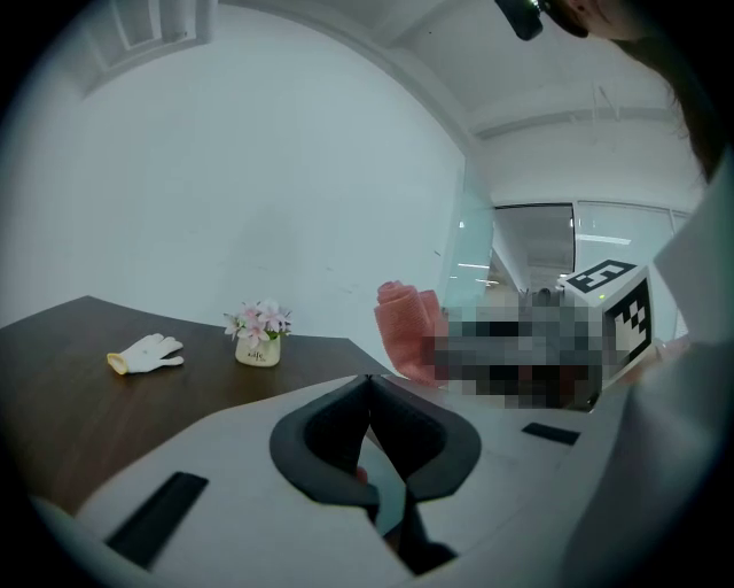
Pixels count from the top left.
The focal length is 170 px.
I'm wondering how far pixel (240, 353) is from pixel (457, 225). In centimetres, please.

Approx. 172.9 cm

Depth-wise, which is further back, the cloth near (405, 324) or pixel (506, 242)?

Pixel (506, 242)

